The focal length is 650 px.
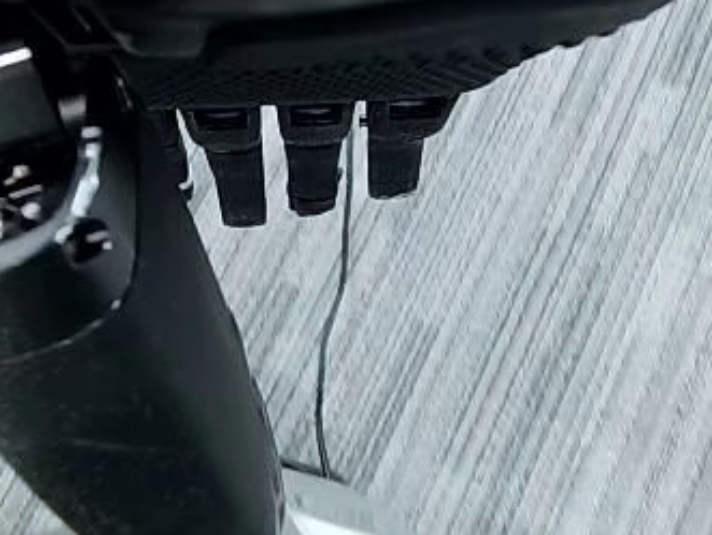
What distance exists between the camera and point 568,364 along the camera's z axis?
2.075 feet

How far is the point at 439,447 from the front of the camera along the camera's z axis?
59.8 centimetres

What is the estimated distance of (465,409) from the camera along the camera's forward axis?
0.610 m

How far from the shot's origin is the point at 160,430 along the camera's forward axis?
7.2 cm

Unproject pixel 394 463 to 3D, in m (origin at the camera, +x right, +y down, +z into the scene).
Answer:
(0.033, 0.176, 0.590)

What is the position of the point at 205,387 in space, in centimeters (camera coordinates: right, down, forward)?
(-1.8, 1.4, 7.4)

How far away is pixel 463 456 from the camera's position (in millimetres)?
599

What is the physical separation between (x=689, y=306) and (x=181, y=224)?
0.673m

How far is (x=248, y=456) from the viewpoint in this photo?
0.280 ft

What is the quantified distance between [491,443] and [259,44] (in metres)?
0.589

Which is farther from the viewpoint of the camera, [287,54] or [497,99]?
[497,99]

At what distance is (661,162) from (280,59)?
70.7 cm

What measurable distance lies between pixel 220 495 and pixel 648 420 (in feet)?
2.029

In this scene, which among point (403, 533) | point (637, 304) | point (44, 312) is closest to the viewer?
point (44, 312)

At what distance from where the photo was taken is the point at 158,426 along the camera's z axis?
0.072 m

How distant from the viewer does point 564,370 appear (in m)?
0.630

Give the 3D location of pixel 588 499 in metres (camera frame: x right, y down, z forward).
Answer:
(0.198, 0.203, 0.602)

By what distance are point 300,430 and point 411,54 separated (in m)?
0.552

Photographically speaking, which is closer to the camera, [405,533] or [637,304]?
[405,533]

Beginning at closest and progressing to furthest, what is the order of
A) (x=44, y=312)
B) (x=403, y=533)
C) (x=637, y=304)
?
(x=44, y=312), (x=403, y=533), (x=637, y=304)

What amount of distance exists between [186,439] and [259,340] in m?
0.537

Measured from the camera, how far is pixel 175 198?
0.068 meters

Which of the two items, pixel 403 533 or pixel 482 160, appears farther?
pixel 482 160
